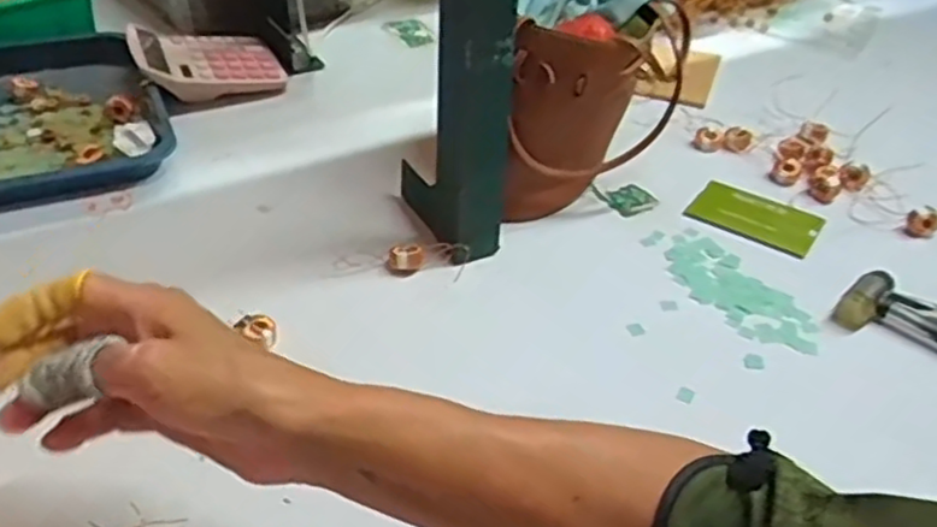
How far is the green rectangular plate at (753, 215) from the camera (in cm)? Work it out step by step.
Edges: (696, 196), (815, 240)
Real size ~ 10.9 cm
Size in pixels = sqrt((815 - 696)**2 + (240 - 196)**2) = 127 px
Focal length ~ 800 px
Depth = focal length * real size / size in pixels = 800 * 10.9 / 127 = 68.7 cm
